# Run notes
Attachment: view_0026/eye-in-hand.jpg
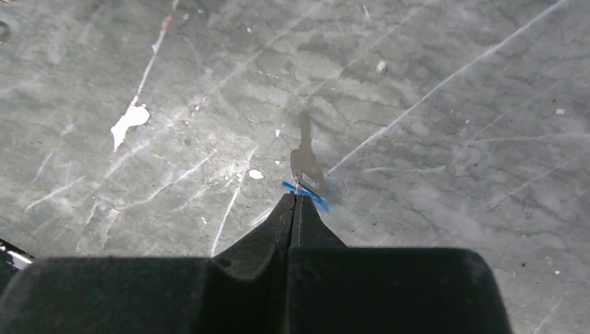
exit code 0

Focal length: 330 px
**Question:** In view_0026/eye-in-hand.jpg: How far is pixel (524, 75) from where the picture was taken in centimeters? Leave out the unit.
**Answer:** 16.8

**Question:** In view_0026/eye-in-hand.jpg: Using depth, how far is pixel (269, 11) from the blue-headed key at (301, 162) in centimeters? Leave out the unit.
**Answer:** 8.5

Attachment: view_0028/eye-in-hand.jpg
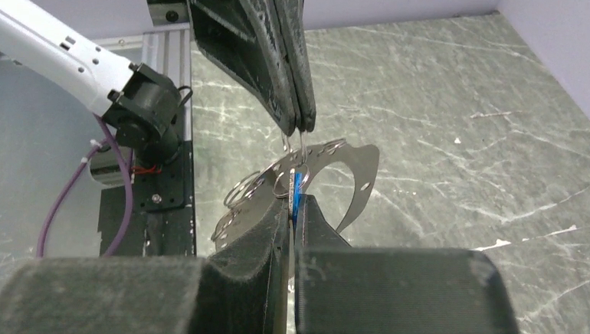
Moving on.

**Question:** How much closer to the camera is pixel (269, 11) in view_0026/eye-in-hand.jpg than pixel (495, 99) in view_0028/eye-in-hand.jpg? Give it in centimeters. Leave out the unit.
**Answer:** 42.1

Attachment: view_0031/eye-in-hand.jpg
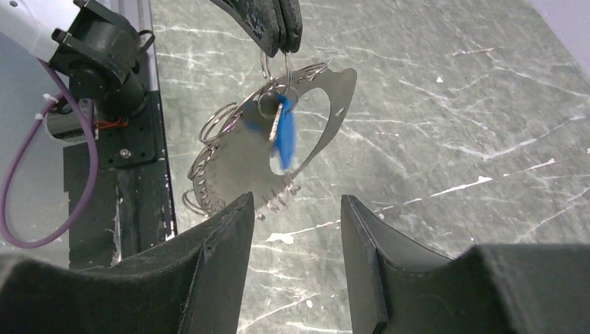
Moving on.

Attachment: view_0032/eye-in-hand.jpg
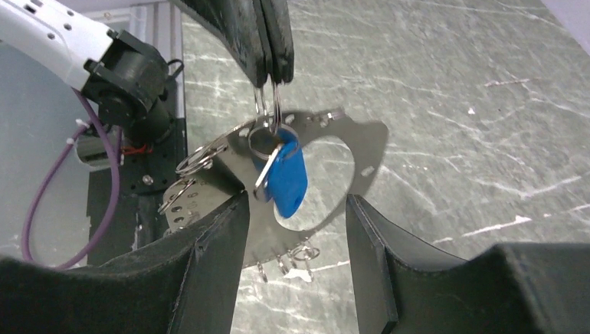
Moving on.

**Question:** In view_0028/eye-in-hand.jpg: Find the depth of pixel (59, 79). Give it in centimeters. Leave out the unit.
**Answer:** 37.1

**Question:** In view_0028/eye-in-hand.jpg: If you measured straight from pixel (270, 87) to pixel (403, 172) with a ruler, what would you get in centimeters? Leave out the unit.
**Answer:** 42.4

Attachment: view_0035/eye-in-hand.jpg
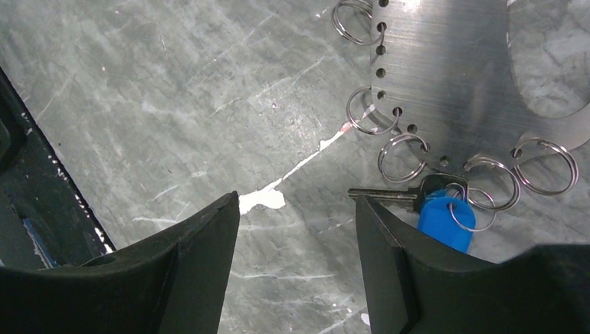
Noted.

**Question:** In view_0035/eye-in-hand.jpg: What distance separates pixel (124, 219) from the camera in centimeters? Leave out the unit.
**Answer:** 22.9

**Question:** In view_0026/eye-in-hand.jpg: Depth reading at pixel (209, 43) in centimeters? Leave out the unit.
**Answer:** 18.6

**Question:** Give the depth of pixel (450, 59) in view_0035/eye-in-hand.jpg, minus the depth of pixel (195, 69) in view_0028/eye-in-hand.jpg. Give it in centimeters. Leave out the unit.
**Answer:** -49.6

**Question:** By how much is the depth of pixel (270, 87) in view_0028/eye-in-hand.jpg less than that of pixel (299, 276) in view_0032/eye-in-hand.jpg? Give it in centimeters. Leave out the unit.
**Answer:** 26.0

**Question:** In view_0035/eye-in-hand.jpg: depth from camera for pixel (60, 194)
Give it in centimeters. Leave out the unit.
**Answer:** 24.9

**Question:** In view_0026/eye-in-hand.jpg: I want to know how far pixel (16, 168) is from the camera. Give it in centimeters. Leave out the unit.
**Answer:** 22.3

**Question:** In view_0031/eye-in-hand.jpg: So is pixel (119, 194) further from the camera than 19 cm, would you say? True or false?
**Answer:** True

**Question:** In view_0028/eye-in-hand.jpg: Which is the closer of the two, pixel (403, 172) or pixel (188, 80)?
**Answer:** pixel (403, 172)

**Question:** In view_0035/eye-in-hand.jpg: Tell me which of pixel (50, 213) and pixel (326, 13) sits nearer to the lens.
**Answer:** pixel (326, 13)

